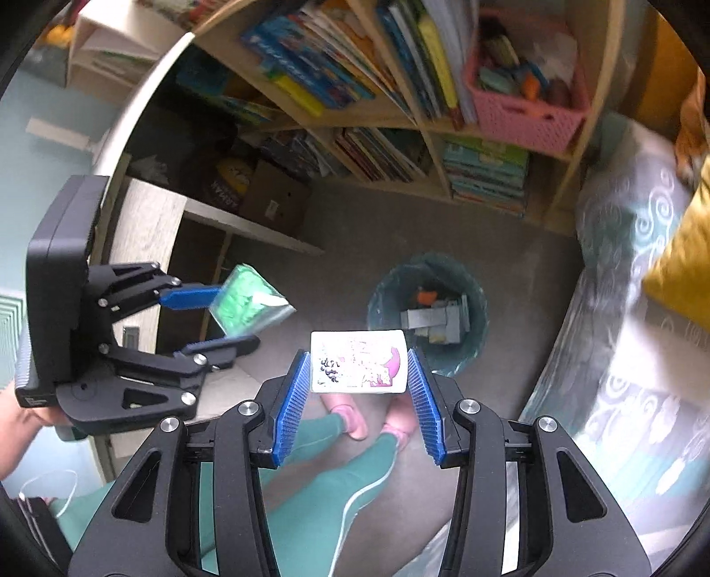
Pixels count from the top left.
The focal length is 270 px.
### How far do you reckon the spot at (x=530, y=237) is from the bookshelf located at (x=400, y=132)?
About 0.486 metres

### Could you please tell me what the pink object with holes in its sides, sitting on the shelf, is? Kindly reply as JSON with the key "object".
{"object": "plastic basket"}

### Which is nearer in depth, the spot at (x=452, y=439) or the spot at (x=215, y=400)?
The spot at (x=452, y=439)

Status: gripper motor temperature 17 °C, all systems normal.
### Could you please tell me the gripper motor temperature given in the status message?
It is 17 °C.

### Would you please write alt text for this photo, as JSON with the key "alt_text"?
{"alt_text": "View from above of grippers holding small items in a room with shelves of books and a covered bed or seat."}

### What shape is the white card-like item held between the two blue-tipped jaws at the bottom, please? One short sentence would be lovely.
It is a rectangle with rounded corners.

